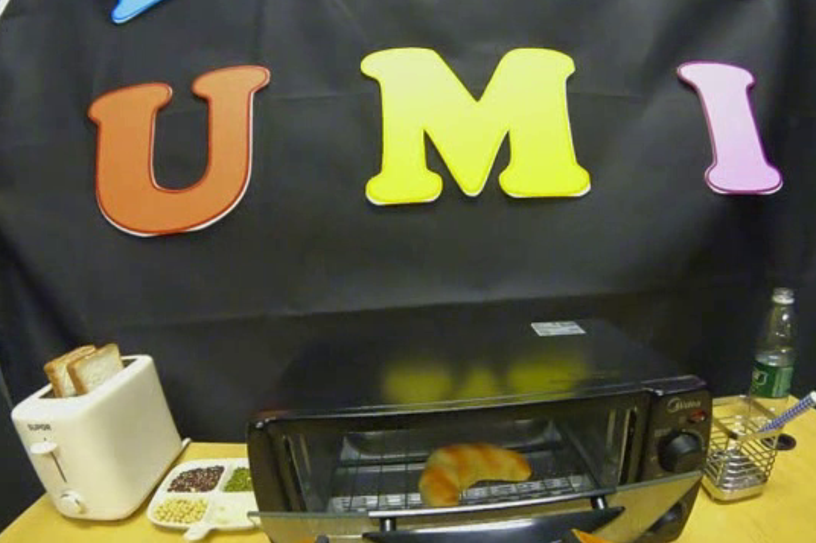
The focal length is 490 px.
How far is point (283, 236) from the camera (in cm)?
62.3
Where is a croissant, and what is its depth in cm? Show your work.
Location: (475, 470)
Edges: (421, 486), (514, 452)
Apparent size = √((514 - 421)² + (486 - 452)²) = 99 px
True size ≈ 8.0 cm
Distance from the camera = focal length × true size / apparent size = 490 × 8.0 / 99 = 39.6 cm
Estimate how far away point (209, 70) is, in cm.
55.9
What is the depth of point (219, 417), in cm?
65.4
